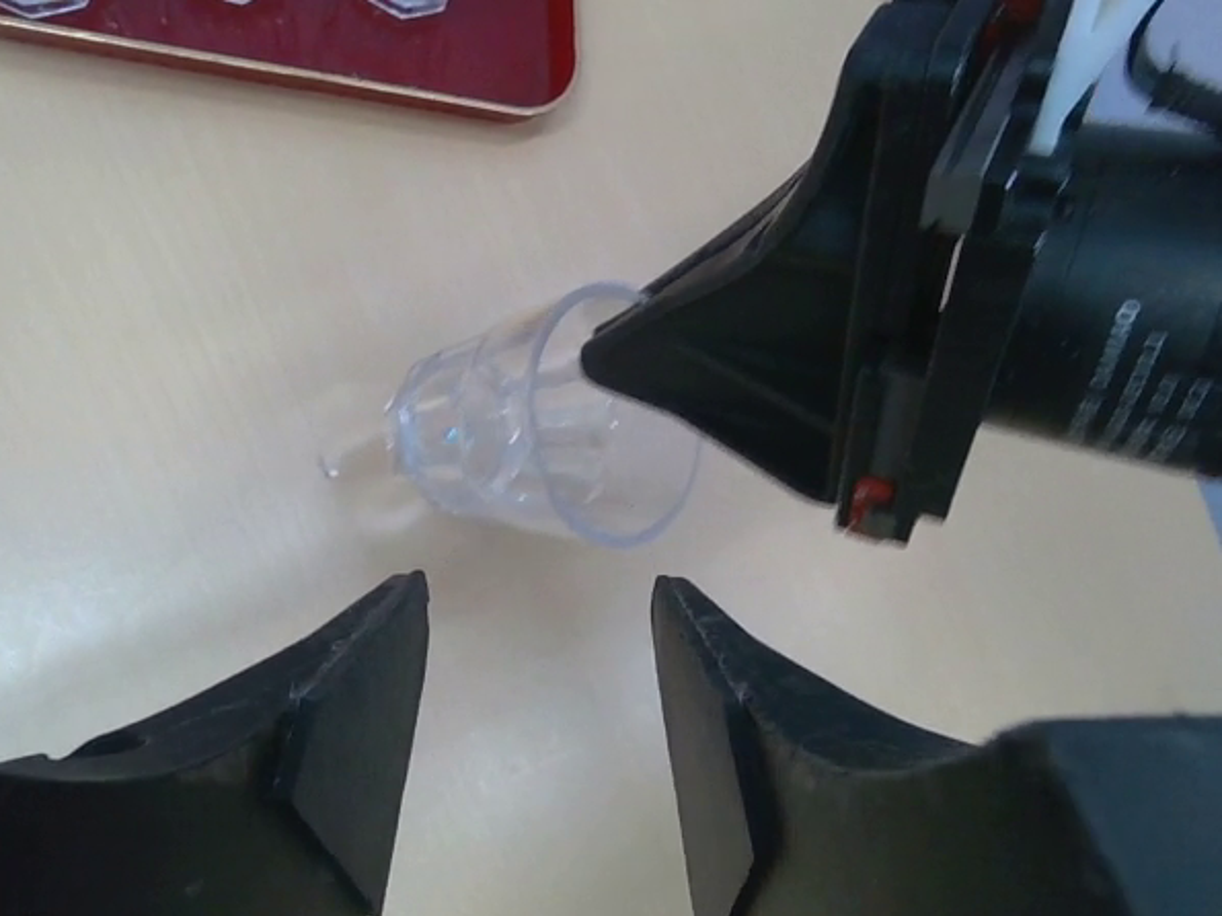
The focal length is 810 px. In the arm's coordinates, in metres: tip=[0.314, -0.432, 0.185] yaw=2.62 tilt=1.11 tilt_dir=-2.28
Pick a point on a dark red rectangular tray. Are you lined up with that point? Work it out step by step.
Dark red rectangular tray: at (498, 60)
Spot straight below the gripper: (399, 624)
Gap right in the picture ≈ 0.029 m
Gap up in the picture ≈ 0.237 m
Picture right, in the arm's axes = (cos(yaw), sin(yaw)) = (cos(2.62), sin(2.62)) = (-0.867, 0.498)
Picture up, in the arm's axes = (-sin(yaw), cos(yaw)) = (-0.498, -0.867)
Move = gap right * picture right + gap up * picture up = 0.029 * (-0.867, 0.498) + 0.237 * (-0.498, -0.867) = (-0.143, -0.191) m
Target = tip + move = (0.314, -0.432) + (-0.143, -0.191) = (0.171, -0.623) m
Distance to move = sqrt((-0.143)^2 + (-0.191)^2) = 0.239 m
Lined up (within 0.02 m)? 0.239 >= 0.02, so no
